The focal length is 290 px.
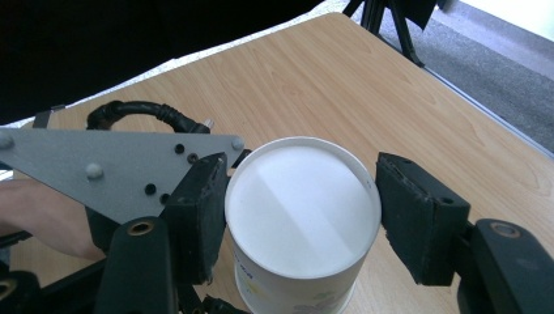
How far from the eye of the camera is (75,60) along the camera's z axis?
106.4cm

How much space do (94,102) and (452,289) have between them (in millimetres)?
537

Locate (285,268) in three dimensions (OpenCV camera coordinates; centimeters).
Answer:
(0.3, 3.1, 7.8)

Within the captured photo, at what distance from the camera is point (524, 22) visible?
137.0cm

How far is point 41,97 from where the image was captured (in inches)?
42.90

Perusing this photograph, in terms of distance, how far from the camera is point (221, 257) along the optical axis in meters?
0.296

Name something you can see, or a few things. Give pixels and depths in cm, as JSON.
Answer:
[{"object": "topmost cup", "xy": [303, 216], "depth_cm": 8.8}]

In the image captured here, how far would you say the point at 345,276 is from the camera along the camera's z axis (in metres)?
0.082

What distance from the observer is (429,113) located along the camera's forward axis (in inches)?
15.52

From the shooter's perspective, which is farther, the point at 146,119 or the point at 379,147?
the point at 146,119

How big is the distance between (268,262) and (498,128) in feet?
1.380

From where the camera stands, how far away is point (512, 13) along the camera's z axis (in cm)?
139.4

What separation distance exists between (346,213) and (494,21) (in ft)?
6.223

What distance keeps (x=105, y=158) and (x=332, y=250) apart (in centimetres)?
9.7

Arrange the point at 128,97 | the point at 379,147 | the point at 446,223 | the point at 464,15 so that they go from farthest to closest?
the point at 464,15
the point at 128,97
the point at 379,147
the point at 446,223

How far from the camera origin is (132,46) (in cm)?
114.6

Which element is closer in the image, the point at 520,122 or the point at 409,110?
the point at 409,110

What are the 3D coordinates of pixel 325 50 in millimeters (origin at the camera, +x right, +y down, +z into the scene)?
(86, -184, 491)
